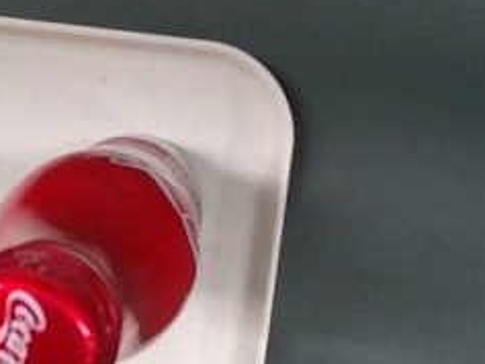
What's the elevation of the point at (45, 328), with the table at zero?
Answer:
Its height is 18.5cm.
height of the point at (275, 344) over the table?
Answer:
Its height is 0.0cm.
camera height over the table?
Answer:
It's 30.2cm up.
